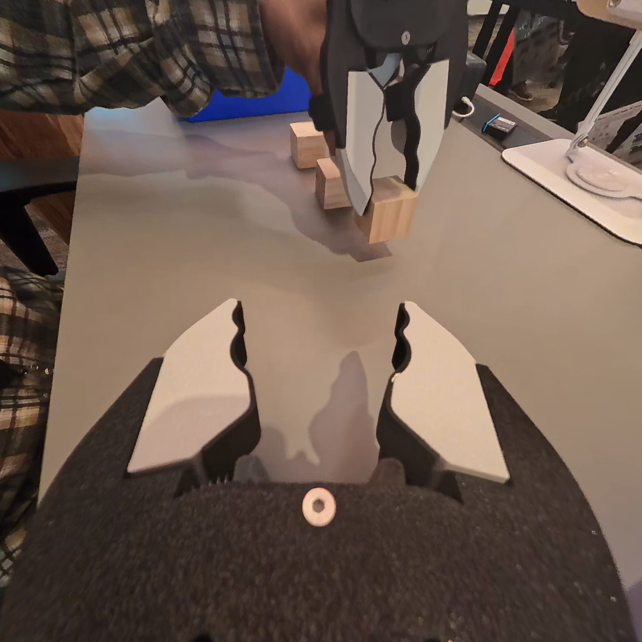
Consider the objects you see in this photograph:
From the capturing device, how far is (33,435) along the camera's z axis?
0.810ft

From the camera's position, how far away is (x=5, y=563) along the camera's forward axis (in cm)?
22.6

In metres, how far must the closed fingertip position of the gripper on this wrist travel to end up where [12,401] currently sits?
0.299

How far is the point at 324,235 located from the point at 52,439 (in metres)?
0.271

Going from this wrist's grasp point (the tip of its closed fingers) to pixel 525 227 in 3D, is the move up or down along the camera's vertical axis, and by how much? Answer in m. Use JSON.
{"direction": "up", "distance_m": 0.101}

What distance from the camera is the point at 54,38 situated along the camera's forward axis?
0.746 feet

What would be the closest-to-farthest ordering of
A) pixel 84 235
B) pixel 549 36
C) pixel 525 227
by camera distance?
pixel 84 235, pixel 525 227, pixel 549 36

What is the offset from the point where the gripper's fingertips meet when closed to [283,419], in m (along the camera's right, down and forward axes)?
(-0.026, 0.077, 0.042)

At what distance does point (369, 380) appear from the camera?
8.04 inches

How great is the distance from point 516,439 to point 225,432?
71mm

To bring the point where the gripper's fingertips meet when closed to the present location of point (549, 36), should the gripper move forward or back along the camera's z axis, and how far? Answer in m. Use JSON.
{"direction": "forward", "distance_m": 1.762}

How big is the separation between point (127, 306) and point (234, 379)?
20.6 cm

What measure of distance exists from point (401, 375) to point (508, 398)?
0.030 m

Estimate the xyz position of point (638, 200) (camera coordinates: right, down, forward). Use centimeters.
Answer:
(41.7, -15.8, 35.4)

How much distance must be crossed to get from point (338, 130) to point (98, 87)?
247 millimetres

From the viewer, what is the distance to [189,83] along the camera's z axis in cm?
25.1

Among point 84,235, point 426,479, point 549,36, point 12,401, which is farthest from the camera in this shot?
point 549,36

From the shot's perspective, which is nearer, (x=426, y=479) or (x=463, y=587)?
(x=463, y=587)

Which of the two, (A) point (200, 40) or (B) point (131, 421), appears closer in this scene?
(B) point (131, 421)

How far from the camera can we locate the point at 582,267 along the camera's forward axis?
284 mm

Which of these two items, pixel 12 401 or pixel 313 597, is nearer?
pixel 313 597

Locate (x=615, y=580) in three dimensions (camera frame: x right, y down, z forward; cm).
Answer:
(4.9, 4.3, 4.5)

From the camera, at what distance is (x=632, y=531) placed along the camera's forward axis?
16.1 cm

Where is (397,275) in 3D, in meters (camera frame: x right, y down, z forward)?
(0.075, -0.045, 0.266)

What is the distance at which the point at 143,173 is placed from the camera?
0.339 m

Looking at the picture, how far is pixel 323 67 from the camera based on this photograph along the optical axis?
16.5 cm

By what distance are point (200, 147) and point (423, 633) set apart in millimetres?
483
